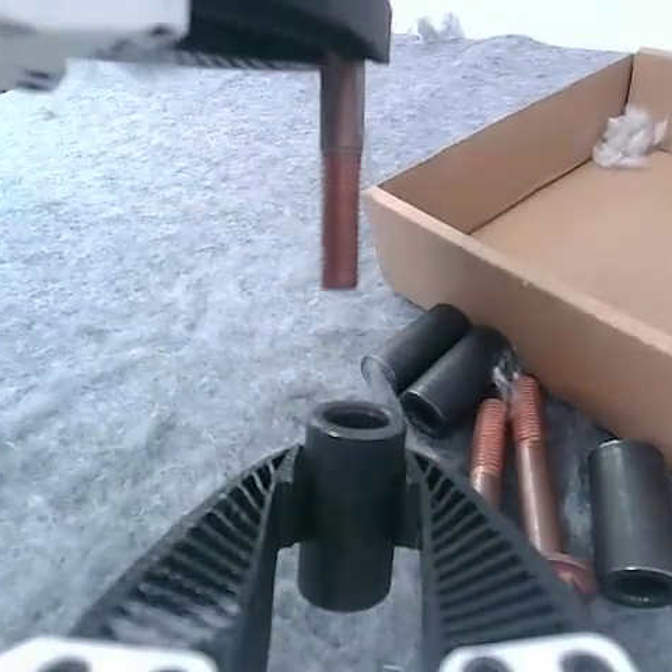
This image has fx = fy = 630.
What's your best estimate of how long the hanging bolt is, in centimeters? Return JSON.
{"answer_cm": 4.6}
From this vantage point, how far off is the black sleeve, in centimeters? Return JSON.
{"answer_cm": 10.9}
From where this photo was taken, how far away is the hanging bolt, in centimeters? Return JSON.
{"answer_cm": 13.1}
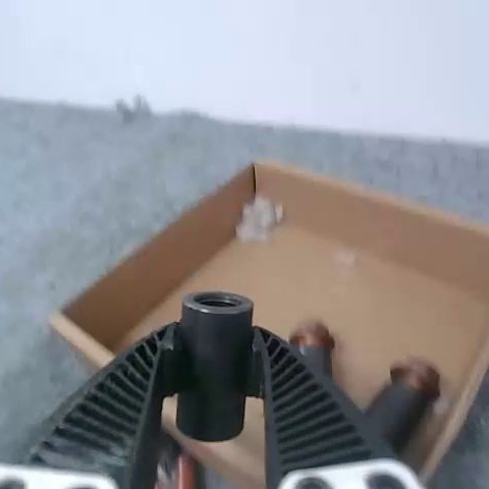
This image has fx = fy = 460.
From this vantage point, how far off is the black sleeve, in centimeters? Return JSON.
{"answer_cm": 11.0}
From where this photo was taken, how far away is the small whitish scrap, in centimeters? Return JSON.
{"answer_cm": 28.4}
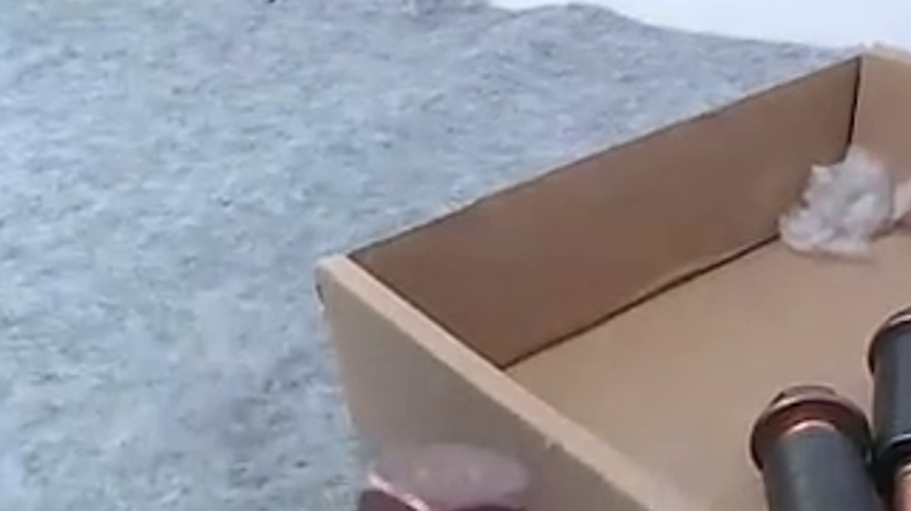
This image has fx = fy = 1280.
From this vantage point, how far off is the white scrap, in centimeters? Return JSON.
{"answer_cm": 30.4}
